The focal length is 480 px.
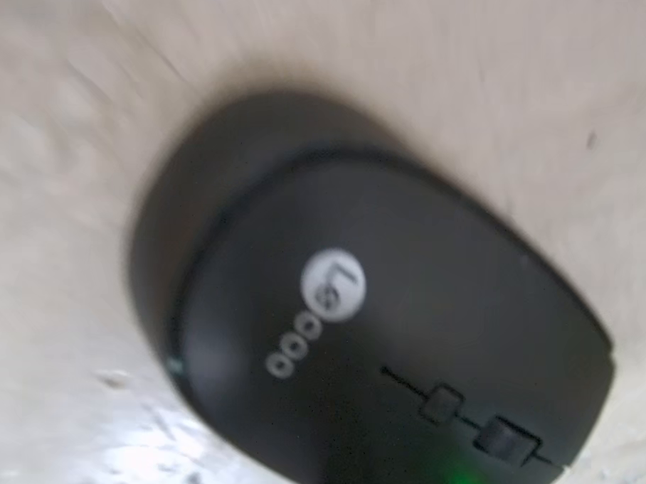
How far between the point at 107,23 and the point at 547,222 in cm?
9.4

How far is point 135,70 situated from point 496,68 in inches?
2.72

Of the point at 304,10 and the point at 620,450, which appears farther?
the point at 620,450

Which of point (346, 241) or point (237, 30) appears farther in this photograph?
point (237, 30)

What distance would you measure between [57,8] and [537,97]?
9.2 cm

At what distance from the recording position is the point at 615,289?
10.5 cm

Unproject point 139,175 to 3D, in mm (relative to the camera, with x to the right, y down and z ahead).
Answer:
(-36, -12, 97)

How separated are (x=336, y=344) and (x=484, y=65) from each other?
0.060 m

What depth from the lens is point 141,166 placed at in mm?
97

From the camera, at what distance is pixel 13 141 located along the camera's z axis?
3.74 inches

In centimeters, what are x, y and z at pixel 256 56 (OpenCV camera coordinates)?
(-1.2, -3.2, 9.4)

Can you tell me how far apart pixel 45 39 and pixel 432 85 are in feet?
0.238

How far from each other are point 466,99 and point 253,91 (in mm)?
42

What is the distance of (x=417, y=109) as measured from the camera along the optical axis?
0.096m

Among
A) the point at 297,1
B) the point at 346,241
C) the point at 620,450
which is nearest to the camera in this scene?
the point at 346,241

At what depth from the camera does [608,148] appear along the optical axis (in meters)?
0.099

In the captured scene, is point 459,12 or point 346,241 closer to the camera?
point 346,241

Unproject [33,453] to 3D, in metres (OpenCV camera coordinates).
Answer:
(-0.065, 0.045, 0.108)

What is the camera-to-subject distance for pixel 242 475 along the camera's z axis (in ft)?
0.363

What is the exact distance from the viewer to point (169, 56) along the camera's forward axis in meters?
0.093

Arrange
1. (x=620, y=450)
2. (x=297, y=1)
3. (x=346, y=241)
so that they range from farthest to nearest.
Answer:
(x=620, y=450), (x=297, y=1), (x=346, y=241)

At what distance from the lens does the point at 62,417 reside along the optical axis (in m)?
0.106

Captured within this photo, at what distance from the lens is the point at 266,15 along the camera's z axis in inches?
3.63
